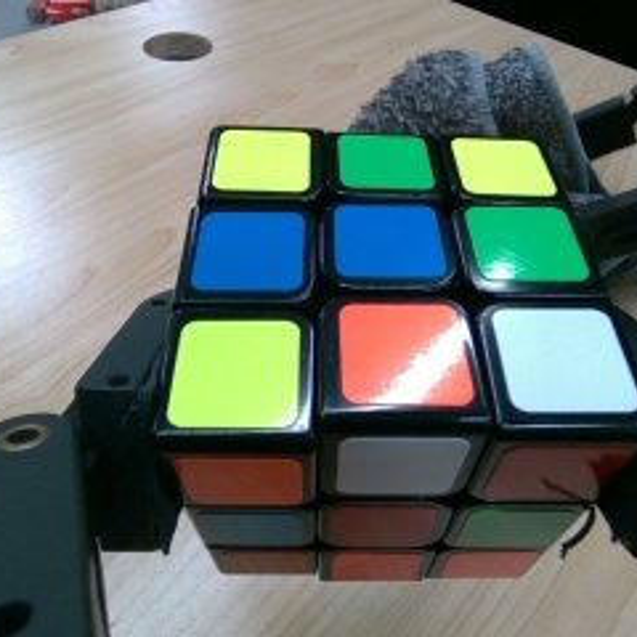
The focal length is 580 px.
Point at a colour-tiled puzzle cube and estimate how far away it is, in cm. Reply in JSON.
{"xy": [404, 418], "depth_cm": 6.8}
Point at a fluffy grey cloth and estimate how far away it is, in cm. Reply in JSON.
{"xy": [455, 94], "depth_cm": 21.3}
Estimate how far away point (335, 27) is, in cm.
45.6
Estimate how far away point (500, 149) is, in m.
0.097
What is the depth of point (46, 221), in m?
0.276
